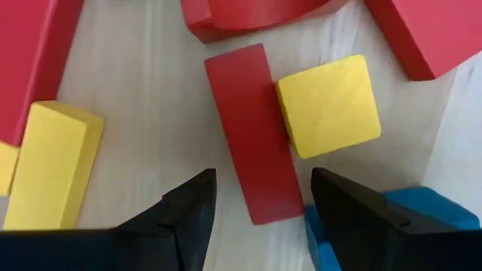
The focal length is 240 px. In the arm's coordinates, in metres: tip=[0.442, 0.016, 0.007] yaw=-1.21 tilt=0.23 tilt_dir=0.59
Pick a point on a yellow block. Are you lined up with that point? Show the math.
Yellow block: pixel (328, 105)
Going straight down, the gripper lands at: (265, 176)
Gap right in the picture ≈ 0.021 m
Gap up in the picture ≈ 0.033 m
Picture right, in the arm's axes = (cos(yaw), sin(yaw)) = (cos(-1.21), sin(-1.21)) = (0.353, -0.936)
Picture up, in the arm's axes = (-sin(yaw), cos(yaw)) = (0.936, 0.353)
Move = gap right * picture right + gap up * picture up = 0.021 * (0.353, -0.936) + 0.033 * (0.936, 0.353) = (0.038, -0.008) m
Target = tip + move = (0.442, 0.016) + (0.038, -0.008) = (0.480, 0.008) m
Distance to move = sqrt(0.038^2 + (-0.008)^2) = 0.039 m
Lined up (within 0.02 m)? 0.039 >= 0.02, so no
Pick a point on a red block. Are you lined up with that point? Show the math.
Red block: pixel (251, 135)
Going straight down, the gripper lands at: (265, 176)
Gap right in the picture ≈ -0.006 m
Gap up in the picture ≈ 0.018 m
Picture right, in the arm's axes = (cos(yaw), sin(yaw)) = (cos(-1.21), sin(-1.21)) = (0.353, -0.936)
Picture up, in the arm's axes = (-sin(yaw), cos(yaw)) = (0.936, 0.353)
Move = gap right * picture right + gap up * picture up = -0.006 * (0.353, -0.936) + 0.018 * (0.936, 0.353) = (0.015, 0.012) m
Target = tip + move = (0.442, 0.016) + (0.015, 0.012) = (0.457, 0.028) m
Distance to move = sqrt(0.015^2 + 0.012^2) = 0.019 m
Lined up (within 0.02 m)? 0.019 < 0.02, so yes
